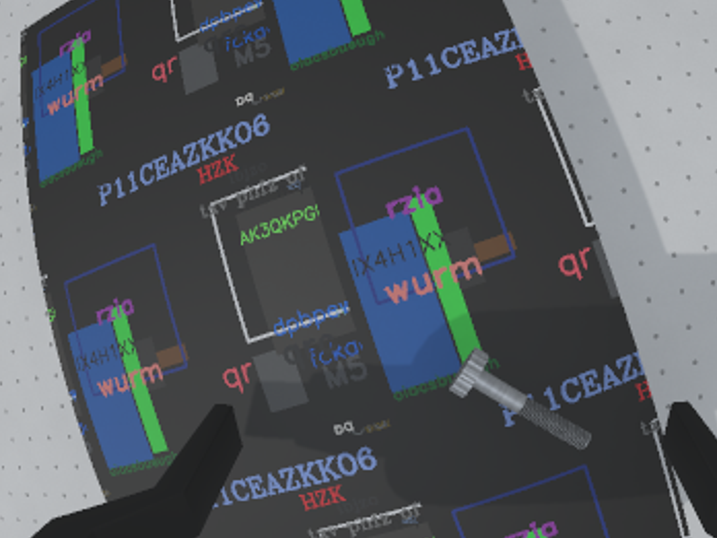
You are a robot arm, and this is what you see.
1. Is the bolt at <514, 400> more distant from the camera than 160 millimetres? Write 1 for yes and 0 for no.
0
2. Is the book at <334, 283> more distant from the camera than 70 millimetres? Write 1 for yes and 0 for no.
1
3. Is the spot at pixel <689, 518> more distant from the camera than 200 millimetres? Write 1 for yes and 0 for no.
0
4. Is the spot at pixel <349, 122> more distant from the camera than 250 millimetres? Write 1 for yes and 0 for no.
0
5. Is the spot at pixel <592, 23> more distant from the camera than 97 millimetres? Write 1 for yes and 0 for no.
1
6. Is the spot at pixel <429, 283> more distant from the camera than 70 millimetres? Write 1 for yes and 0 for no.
1
